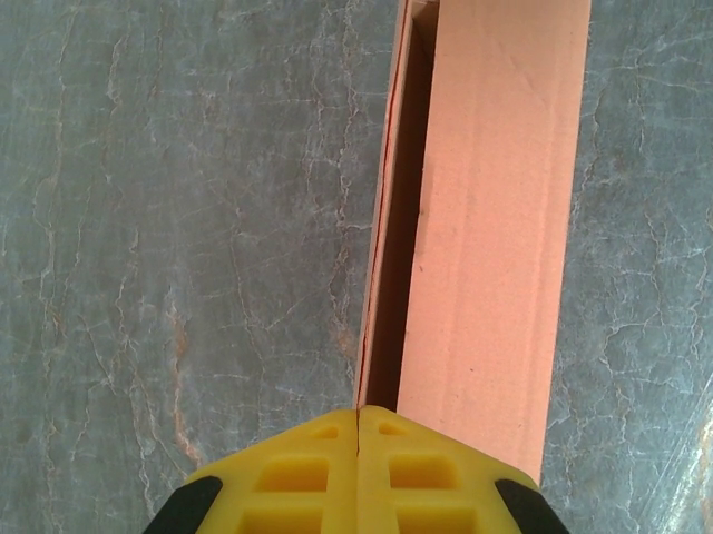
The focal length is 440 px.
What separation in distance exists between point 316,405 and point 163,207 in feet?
0.48

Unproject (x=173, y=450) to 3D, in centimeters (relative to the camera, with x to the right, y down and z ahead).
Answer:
(-10.4, 10.6, 25.4)

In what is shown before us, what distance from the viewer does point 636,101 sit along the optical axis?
0.20 metres

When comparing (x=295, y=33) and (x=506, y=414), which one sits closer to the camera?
(x=506, y=414)

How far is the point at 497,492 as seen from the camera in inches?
2.36

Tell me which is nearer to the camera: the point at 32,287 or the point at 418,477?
the point at 418,477

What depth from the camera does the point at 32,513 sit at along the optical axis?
276mm

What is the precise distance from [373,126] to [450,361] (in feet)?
0.50

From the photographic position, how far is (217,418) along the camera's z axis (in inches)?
9.76

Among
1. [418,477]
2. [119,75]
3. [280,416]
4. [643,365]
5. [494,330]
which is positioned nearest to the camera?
[418,477]

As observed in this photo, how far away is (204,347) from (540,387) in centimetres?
19.1

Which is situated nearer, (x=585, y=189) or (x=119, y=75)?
(x=585, y=189)

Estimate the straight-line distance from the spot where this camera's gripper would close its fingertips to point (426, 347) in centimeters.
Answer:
3.3

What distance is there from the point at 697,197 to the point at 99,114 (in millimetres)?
327

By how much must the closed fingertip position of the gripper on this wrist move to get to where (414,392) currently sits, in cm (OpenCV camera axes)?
(1.6, -0.1, 2.4)

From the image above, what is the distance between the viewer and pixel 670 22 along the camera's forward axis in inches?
7.85

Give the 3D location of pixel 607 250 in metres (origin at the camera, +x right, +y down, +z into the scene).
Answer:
(0.120, -0.008, 0.204)

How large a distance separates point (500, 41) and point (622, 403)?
0.17 meters

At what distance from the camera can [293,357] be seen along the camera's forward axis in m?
0.24

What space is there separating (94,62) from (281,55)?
126mm

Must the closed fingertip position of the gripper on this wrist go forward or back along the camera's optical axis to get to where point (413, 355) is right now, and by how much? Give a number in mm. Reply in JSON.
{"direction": "forward", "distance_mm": 23}

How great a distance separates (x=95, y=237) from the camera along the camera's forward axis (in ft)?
0.88

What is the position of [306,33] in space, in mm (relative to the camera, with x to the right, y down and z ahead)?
(-24, -129, 240)

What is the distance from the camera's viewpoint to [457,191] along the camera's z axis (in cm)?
11.6

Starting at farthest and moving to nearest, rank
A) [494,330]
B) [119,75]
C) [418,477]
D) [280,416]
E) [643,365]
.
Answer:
[119,75]
[280,416]
[643,365]
[494,330]
[418,477]

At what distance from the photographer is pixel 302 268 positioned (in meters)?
0.24

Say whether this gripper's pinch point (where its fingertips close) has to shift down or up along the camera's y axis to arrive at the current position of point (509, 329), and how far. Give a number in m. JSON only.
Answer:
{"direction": "up", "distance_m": 0.018}
